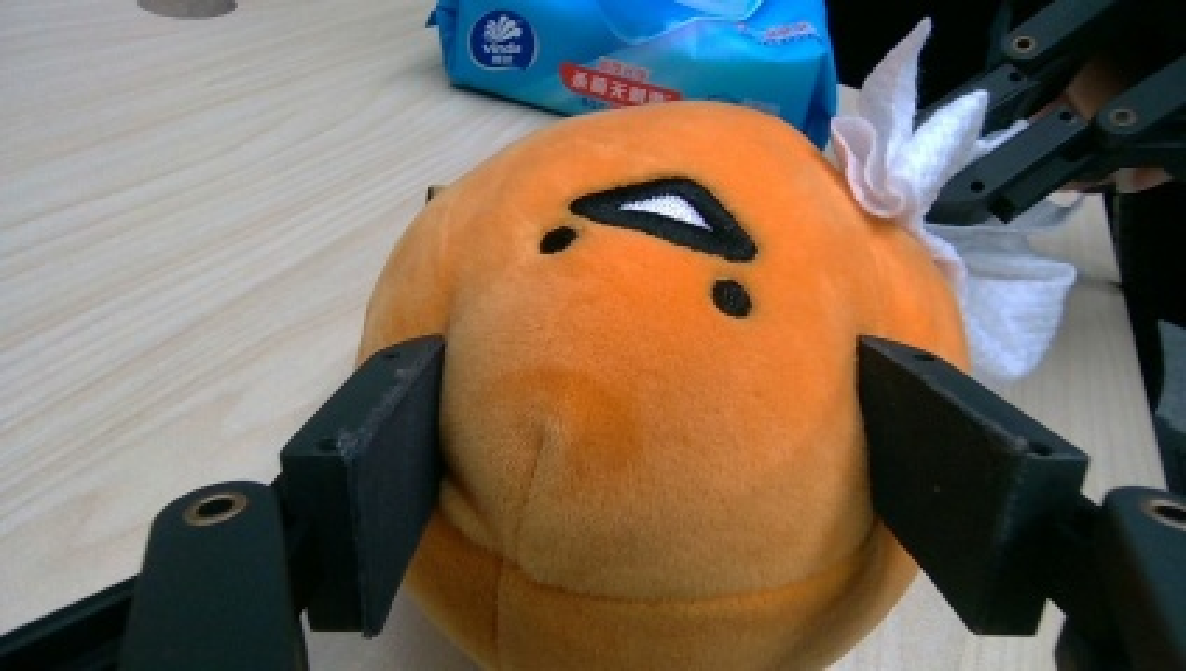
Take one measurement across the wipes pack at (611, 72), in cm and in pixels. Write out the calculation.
Real span ≈ 19.4 cm
Endpoints: (448, 72), (834, 72)
Apparent span = 834 - 448 = 386 px
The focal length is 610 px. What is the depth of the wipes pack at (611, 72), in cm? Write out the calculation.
Distance = focal length · real span / apparent span = 610 · 19.4 / 386 = 30.7 cm
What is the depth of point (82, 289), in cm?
18.8
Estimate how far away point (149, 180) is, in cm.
23.1
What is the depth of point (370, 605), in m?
0.068
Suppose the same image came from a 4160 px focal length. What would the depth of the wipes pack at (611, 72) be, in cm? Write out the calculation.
Distance = focal length · real span / apparent span = 4160 · 19.4 / 386 = 209.1 cm
